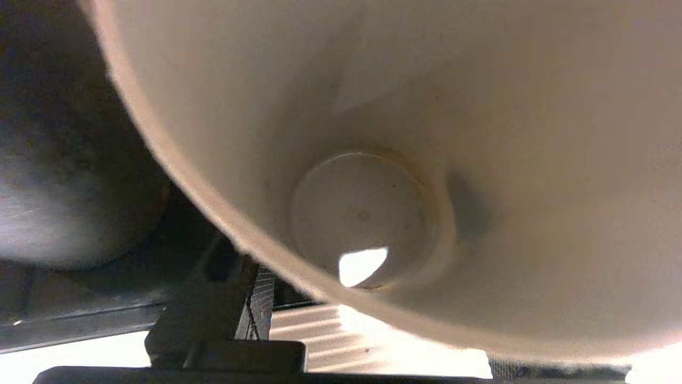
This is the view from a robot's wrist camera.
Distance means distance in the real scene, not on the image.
The distance of the spot at [51, 336] from the spot at [50, 348] is about 0.4cm.
Taking depth into account, the spot at [49, 350] and the spot at [104, 327] are 1.9cm apart.
In this image, the depth of the spot at [50, 348] is roughly 12.0cm.
The distance from the camera to the spot at [104, 327] is 12.2cm.
The spot at [113, 337] sits 12.1cm from the camera.
